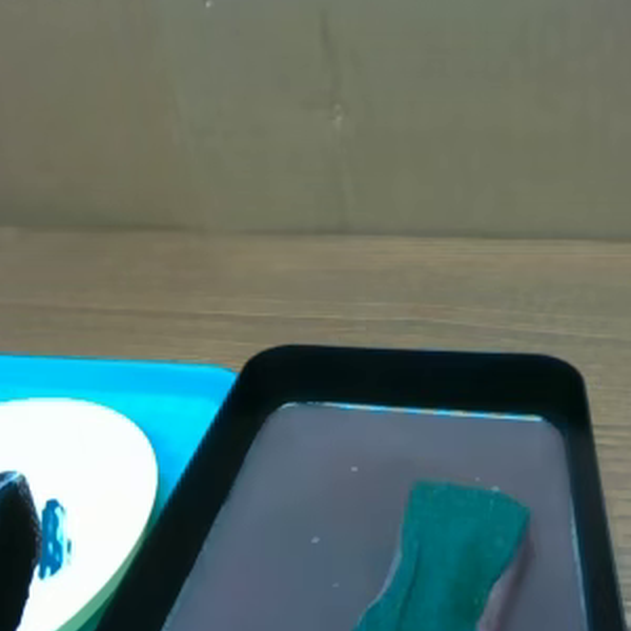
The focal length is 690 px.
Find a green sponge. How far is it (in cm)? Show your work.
Pixel: (438, 602)
Endpoints: (396, 556), (505, 595)
Size in the image = sqrt((505 - 396)^2 + (595 - 556)^2) = 116 px
True size: about 4.4 cm
Distance from the camera = focal length * true size / size in the image = 690 * 4.4 / 116 = 26.2 cm
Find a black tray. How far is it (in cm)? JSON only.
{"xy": [228, 566], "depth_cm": 30.4}
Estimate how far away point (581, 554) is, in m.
0.30
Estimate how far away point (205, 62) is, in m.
0.60
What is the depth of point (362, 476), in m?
0.35
